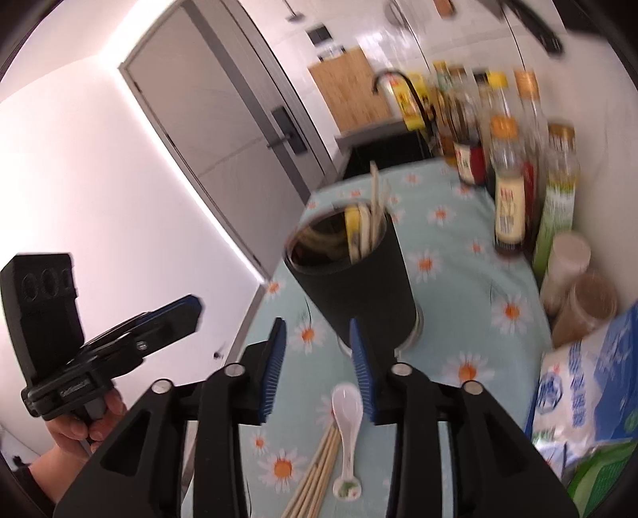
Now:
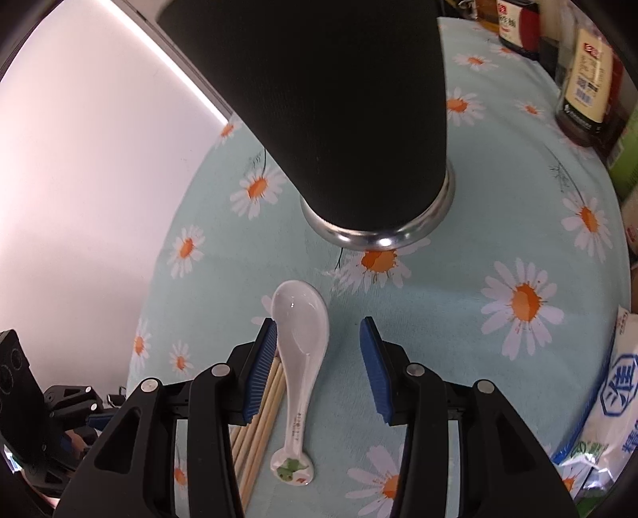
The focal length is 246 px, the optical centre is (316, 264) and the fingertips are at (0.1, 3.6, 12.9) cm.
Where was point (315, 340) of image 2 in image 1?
[356, 413]
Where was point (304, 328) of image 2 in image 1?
[349, 407]
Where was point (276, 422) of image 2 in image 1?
[335, 463]
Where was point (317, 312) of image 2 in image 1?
[355, 397]
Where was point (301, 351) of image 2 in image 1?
[348, 420]
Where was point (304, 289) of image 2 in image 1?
[349, 387]
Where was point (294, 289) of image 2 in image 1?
[345, 387]
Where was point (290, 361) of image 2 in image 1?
[343, 426]
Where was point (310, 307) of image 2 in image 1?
[351, 394]
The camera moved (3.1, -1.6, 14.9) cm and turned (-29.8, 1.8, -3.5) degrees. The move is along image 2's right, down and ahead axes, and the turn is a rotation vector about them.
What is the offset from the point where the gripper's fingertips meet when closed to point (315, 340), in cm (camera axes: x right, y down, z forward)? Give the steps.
Match in image 1: (356, 413)
Lens distortion: too large to triangulate
Estimated depth: about 13.8 cm
Right of the camera = (x - centre x) * depth / focal length = (315 - 316) * 13.8 / 246 = -0.1 cm
Down from the camera = (y - centre y) * depth / focal length = (340 - 264) * 13.8 / 246 = 4.3 cm
From the fingertips = (right, down, depth) - fingertips = (-0.1, 4.3, 13.8) - (0.1, 3.6, 12.9) = (-0.2, 0.7, 0.9) cm
Between the fingers? maybe
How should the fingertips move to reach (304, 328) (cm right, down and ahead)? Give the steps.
Match in image 1: (349, 407)
Lens distortion: too large to triangulate
Estimated depth: about 14.0 cm
Right of the camera = (x - centre x) * depth / focal length = (304 - 316) * 14.0 / 246 = -0.7 cm
Down from the camera = (y - centre y) * depth / focal length = (328 - 264) * 14.0 / 246 = 3.6 cm
From the fingertips = (right, down, depth) - fingertips = (-0.7, 3.6, 14.0) - (0.1, 3.6, 12.9) = (-0.8, 0.0, 1.1) cm
Between the fingers? maybe
